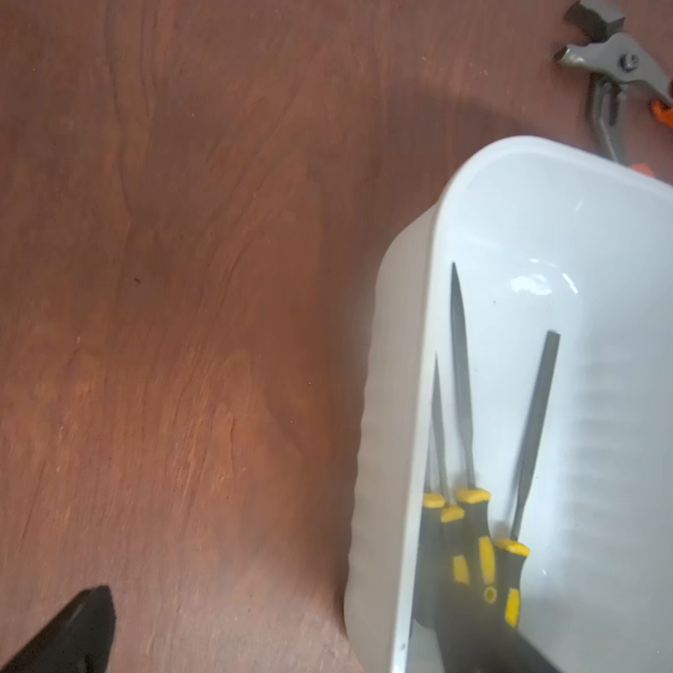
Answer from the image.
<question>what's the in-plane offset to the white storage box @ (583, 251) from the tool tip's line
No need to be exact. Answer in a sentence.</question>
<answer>The gripper is lined up with the white storage box @ (583, 251) once it moves 179 mm to the right and 36 mm up.</answer>
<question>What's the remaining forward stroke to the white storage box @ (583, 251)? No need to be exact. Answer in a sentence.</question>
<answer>Only counting the approach direction, the white storage box @ (583, 251) is forward of the fingertip plane by 178 mm.</answer>
